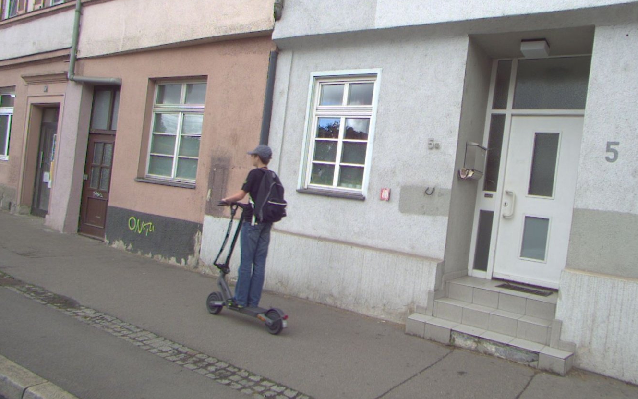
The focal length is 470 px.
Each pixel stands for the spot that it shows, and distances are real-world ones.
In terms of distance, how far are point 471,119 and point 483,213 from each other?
123cm

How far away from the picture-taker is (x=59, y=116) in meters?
10.9

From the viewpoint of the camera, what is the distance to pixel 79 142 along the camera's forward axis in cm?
1045

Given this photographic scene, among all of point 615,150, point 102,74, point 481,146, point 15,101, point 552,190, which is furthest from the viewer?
point 15,101

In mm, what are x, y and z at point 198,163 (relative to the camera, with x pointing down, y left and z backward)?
(-587, 2065, -8501)

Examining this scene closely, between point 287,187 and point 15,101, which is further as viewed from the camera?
point 15,101

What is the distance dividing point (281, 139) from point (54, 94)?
6.65m

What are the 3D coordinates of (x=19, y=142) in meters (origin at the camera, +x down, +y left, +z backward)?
(-1.29, 7.08, -12.17)

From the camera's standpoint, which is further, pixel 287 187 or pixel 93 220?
pixel 93 220

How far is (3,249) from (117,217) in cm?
182

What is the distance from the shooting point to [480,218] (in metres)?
6.16

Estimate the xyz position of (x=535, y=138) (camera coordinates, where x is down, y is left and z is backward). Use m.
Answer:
(-0.76, -2.78, -5.84)

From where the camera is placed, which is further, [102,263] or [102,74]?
[102,74]

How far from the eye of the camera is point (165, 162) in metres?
8.89

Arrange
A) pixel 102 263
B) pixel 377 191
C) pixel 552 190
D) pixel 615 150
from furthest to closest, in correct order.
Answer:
pixel 102 263 → pixel 552 190 → pixel 377 191 → pixel 615 150

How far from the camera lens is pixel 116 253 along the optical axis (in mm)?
8914

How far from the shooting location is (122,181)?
9.38 m

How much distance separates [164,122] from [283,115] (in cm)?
301

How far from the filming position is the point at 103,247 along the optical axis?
370 inches

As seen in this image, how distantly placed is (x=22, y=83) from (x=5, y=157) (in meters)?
2.15

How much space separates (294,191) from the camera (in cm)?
500

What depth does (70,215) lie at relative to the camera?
1044cm

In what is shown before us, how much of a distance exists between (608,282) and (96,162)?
9.76 meters
